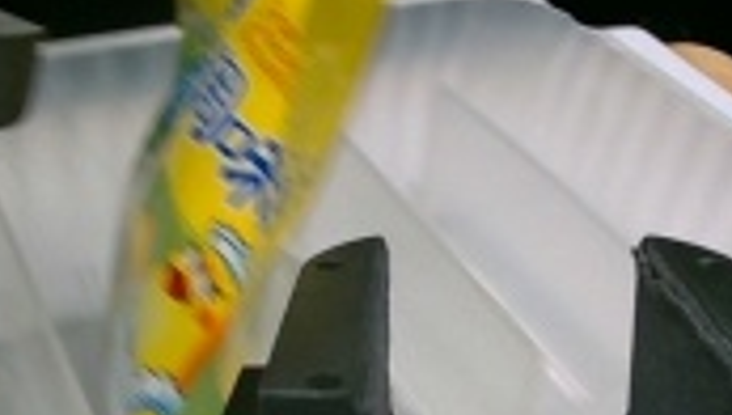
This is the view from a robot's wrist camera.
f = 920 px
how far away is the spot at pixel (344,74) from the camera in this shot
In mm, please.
about 163 millimeters
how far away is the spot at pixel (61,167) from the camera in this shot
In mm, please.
about 278 millimeters
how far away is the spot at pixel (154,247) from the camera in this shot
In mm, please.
about 200 millimeters
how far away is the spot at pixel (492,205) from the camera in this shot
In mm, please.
about 324 millimeters
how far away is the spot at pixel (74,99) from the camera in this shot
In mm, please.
about 269 millimeters
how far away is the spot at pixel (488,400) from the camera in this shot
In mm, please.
about 252 millimeters
